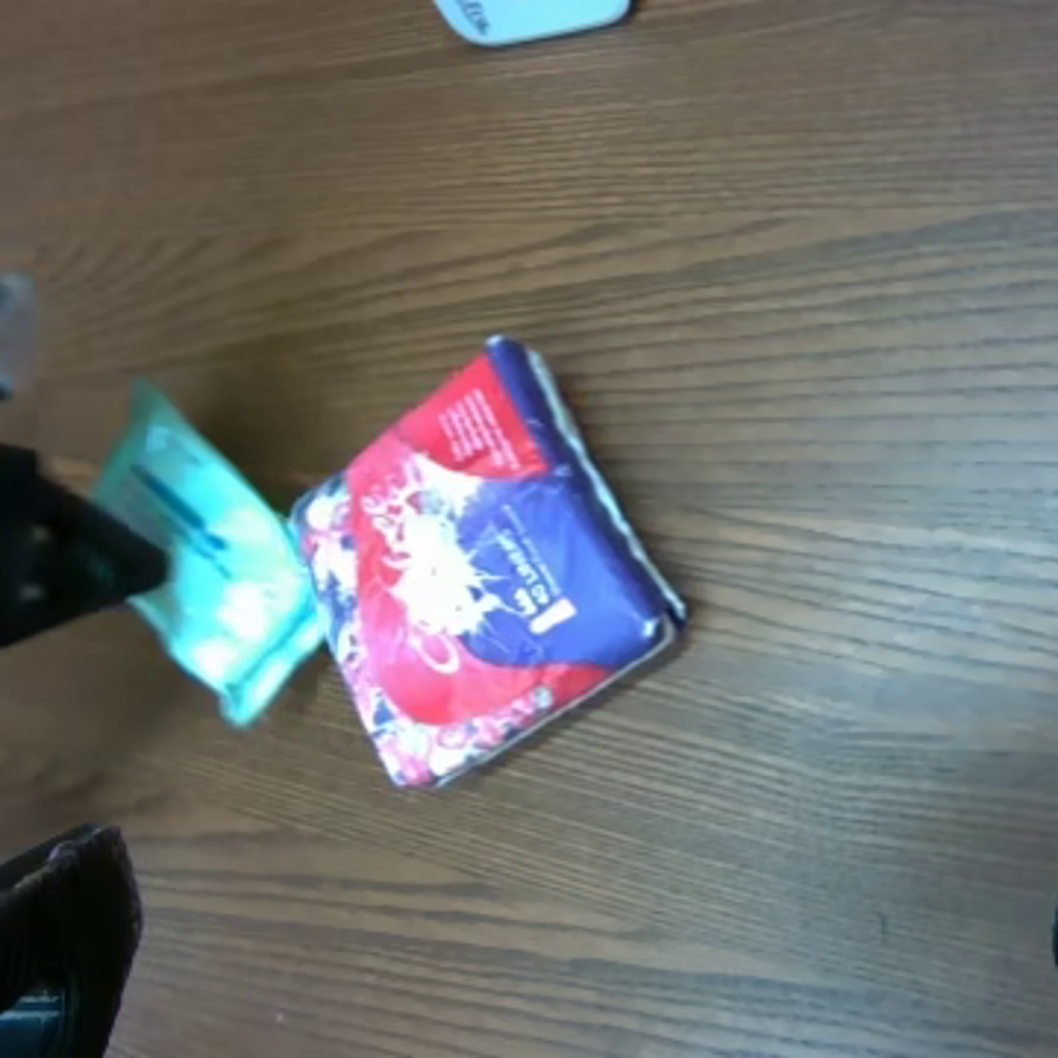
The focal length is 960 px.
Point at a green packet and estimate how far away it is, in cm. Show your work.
Position in the image: (230, 612)
Edges: (110, 456), (295, 665)
Size in the image = √((295 - 110)² + (665 - 456)²) = 279 px
Actual size ≈ 12.5 cm
Depth = focal length × actual size / size in the image = 960 × 12.5 / 279 = 43.0 cm
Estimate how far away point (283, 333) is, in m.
0.48
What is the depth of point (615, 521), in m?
0.36
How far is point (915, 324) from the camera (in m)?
0.36
